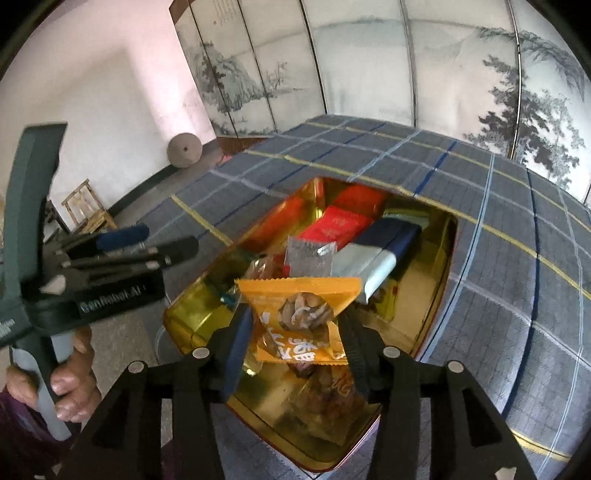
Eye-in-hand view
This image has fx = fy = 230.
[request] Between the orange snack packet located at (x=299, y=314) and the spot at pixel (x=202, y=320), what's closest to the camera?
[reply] the orange snack packet located at (x=299, y=314)
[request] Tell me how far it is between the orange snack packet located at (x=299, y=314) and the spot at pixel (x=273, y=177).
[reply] 0.330 m
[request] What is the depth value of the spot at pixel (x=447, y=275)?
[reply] 0.139 m
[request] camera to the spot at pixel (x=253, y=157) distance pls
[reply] 0.494 m
